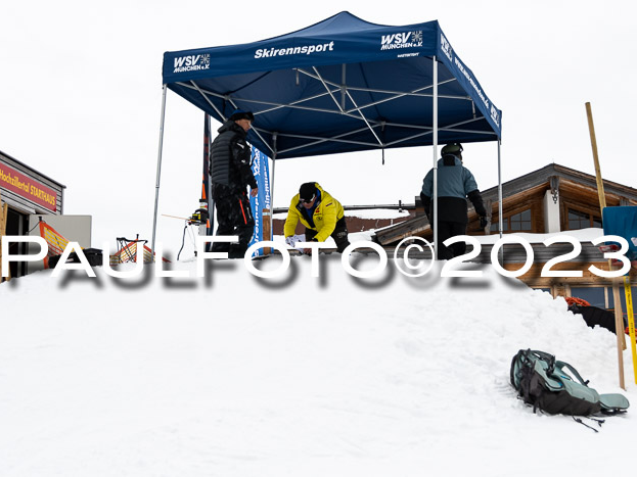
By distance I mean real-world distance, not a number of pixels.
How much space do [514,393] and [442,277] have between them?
1.83 metres

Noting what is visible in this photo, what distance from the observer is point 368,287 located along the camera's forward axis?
5.93m

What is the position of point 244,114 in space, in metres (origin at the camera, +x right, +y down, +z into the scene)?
(-0.88, -1.47, 7.30)

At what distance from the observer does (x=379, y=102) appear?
8.87 m

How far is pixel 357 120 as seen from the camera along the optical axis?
9.94 meters

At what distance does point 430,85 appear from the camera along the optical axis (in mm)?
8765

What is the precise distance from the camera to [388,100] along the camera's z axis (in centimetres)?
926

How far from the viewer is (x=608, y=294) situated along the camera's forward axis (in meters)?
13.3

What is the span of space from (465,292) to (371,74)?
4078mm

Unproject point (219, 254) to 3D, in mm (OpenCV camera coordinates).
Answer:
(-1109, 183, 6851)

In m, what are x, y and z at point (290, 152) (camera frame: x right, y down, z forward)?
(-0.49, -1.52, 10.83)

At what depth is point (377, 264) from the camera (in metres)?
6.51

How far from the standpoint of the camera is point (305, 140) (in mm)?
10640

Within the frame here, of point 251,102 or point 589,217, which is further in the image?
point 589,217

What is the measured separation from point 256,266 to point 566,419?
3.49m

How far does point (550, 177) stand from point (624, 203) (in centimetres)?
171

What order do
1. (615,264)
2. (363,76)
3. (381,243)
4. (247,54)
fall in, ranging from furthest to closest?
(381,243)
(363,76)
(247,54)
(615,264)

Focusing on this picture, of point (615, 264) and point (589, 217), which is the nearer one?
point (615, 264)

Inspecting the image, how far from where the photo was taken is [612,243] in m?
5.51

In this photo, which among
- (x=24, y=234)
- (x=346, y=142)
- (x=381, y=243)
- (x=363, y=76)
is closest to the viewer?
(x=363, y=76)

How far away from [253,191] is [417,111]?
3623mm

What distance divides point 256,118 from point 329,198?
3.01 m

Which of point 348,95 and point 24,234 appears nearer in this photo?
point 348,95
